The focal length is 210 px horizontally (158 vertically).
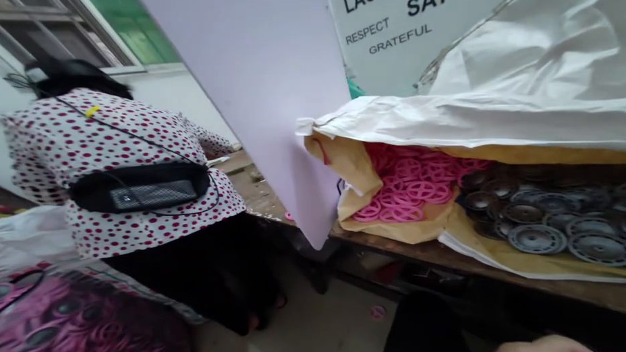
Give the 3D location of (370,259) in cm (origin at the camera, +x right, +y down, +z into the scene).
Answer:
(27.9, 54.1, 97.5)

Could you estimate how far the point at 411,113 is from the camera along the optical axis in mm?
326

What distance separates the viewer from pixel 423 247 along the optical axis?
36.6cm

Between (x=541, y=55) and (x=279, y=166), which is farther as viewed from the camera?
(x=541, y=55)

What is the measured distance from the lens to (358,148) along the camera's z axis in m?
0.441

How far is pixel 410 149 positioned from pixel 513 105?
1.198 ft

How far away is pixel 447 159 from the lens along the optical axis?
0.532 m

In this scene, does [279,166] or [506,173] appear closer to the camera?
[279,166]

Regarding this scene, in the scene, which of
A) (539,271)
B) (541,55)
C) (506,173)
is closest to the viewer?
(539,271)

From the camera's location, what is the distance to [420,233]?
370 mm

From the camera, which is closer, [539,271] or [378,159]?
[539,271]

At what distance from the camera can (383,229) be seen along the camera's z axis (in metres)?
0.403

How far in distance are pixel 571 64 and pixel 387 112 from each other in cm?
42.1

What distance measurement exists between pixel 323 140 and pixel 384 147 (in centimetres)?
28.5

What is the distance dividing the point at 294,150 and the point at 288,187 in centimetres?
9.0

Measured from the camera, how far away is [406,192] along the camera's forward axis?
50.3 centimetres

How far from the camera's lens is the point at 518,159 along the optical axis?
0.321 m

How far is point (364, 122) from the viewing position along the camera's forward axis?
340 millimetres

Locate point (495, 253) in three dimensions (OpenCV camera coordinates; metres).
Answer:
(0.284, 0.159, 0.296)

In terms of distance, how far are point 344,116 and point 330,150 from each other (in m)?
0.092

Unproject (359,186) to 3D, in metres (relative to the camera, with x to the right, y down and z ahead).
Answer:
(0.095, 0.028, 0.425)

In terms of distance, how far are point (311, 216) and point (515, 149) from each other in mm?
363

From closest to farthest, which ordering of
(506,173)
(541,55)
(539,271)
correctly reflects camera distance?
(539,271), (506,173), (541,55)
